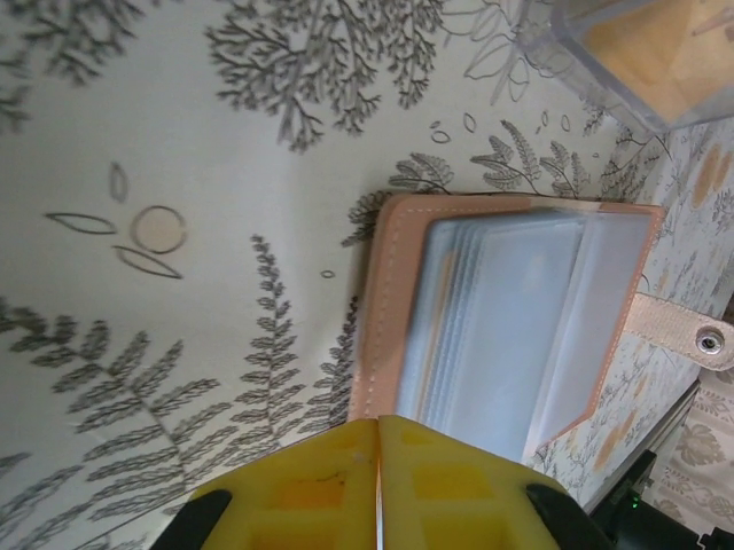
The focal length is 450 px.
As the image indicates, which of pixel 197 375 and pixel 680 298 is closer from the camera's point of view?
pixel 197 375

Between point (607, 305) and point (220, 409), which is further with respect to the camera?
point (607, 305)

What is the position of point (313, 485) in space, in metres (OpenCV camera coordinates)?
(-0.009, 0.034, 0.072)

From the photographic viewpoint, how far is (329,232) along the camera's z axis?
86 millimetres

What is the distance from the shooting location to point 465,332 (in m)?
0.11

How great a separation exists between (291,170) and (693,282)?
1.273ft

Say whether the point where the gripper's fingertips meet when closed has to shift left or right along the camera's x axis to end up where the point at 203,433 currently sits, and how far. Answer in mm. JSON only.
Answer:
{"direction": "left", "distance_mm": 32}

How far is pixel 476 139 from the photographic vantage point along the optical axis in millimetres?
107

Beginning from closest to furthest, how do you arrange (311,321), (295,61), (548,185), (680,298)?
(295,61), (311,321), (548,185), (680,298)

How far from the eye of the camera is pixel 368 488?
0.210 ft

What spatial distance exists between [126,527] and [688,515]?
2.770 ft

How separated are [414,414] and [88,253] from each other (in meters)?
0.08

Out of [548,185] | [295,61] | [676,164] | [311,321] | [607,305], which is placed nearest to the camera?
[295,61]

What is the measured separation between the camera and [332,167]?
81mm

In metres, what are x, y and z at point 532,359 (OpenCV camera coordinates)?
(0.051, 0.026, 0.141)

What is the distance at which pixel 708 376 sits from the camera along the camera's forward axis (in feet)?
2.03

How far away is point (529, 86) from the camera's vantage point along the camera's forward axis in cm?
11.5

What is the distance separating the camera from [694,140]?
23.0 cm

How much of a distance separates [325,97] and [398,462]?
0.201 feet

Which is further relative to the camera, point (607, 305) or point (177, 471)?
point (607, 305)

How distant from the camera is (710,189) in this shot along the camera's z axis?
0.29 meters

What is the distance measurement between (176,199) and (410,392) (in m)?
0.07

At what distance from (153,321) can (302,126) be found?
3.9 centimetres

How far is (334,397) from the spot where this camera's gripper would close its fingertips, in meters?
0.01

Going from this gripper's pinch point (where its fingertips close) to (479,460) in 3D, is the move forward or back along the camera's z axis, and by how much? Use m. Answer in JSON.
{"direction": "back", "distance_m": 0.023}

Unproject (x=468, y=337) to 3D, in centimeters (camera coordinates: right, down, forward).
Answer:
(2.4, 1.5, 11.0)

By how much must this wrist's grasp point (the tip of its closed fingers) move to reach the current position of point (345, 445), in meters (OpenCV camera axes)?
(-0.006, -0.004, -0.015)
